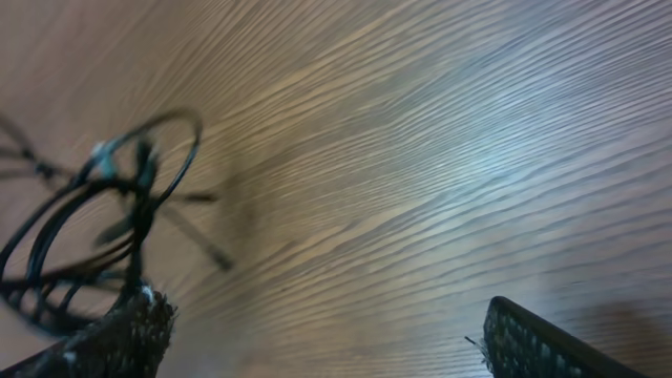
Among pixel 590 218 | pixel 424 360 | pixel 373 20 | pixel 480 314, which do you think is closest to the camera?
pixel 590 218

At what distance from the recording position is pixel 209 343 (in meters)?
0.416

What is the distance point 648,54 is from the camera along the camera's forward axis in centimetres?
20.7

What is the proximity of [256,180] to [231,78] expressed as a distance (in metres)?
0.125

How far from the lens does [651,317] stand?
20.7 cm

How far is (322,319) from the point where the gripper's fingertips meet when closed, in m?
0.254

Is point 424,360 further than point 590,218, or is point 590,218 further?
point 424,360

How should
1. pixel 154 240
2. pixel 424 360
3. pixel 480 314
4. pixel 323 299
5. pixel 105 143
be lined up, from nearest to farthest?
1. pixel 480 314
2. pixel 424 360
3. pixel 323 299
4. pixel 154 240
5. pixel 105 143

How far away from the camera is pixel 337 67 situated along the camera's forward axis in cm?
32.1

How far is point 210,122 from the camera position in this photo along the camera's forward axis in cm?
41.3

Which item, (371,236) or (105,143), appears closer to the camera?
(371,236)

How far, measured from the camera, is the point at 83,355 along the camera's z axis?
6.1 cm

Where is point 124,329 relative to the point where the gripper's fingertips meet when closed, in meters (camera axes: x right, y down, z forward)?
(-0.044, -0.005, -0.023)

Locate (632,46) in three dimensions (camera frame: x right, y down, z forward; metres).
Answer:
(0.187, -0.088, 0.211)

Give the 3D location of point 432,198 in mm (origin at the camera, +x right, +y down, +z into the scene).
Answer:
(80, 10, 276)

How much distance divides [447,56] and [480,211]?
4.91 inches

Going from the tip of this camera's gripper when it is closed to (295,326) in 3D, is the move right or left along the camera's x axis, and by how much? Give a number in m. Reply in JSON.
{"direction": "left", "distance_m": 0.038}

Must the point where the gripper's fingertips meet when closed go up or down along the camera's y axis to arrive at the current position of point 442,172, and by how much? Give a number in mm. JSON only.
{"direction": "up", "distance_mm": 46}

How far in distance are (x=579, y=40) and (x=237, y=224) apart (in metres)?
0.348

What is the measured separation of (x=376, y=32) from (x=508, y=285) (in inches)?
9.19

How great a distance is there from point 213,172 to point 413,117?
0.249 meters

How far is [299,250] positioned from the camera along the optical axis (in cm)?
34.5

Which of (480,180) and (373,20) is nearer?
(480,180)

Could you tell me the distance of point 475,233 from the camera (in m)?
0.259

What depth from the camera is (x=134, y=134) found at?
499 millimetres

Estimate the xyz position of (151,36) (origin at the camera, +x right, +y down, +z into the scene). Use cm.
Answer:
(-25.6, -21.3, 47.7)

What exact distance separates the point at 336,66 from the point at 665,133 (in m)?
0.244
